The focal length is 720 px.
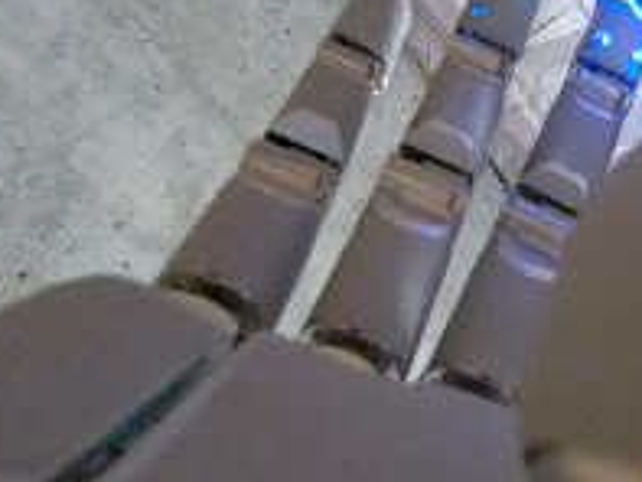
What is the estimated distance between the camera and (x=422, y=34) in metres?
0.73

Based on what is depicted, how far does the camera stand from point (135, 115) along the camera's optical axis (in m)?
0.63

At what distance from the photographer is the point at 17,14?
0.59m

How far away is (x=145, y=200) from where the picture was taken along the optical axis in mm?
632

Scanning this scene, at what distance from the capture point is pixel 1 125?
0.58 meters

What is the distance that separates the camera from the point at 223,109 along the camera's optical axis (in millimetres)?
676

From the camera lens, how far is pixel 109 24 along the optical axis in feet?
2.06

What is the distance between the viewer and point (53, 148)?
598mm

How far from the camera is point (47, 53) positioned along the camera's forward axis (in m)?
0.60

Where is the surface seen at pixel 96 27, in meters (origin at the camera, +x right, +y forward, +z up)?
(-0.160, 0.623, 0.152)
